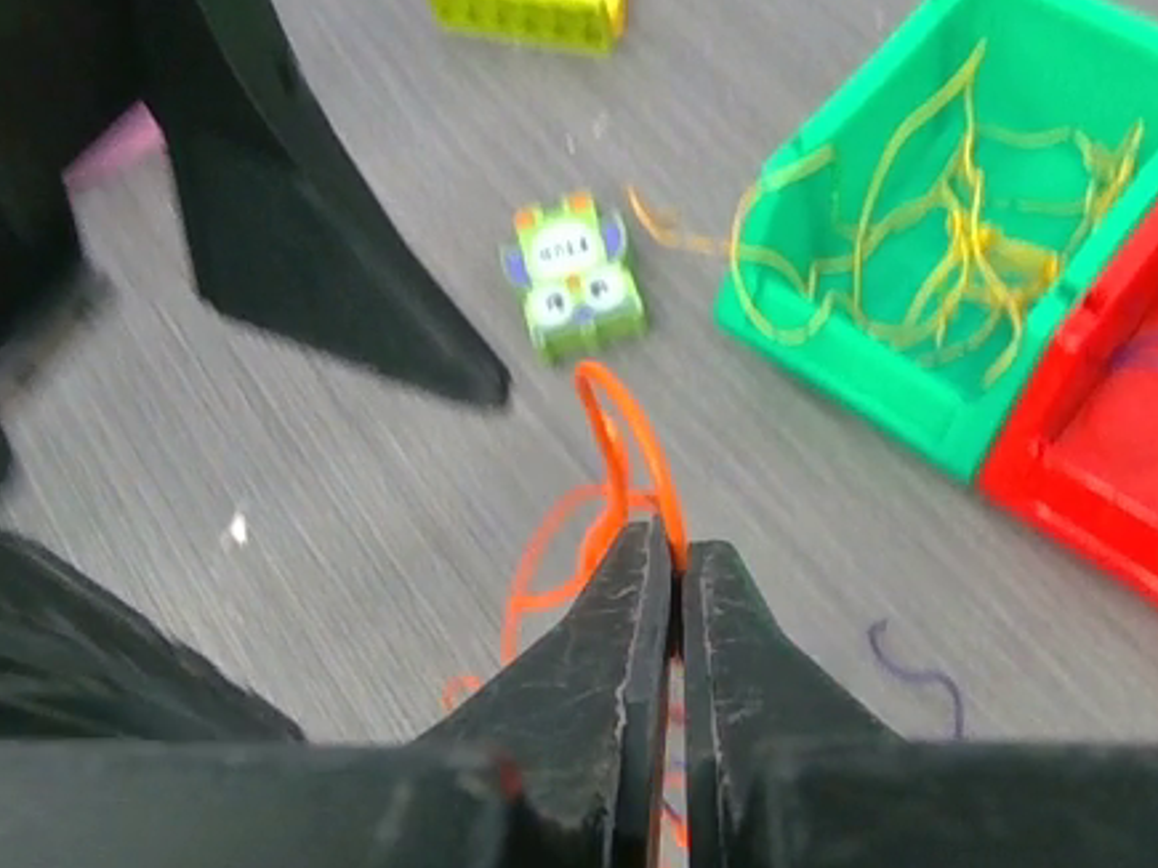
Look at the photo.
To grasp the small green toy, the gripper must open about 0.047 m.
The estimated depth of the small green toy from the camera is 0.486 m.
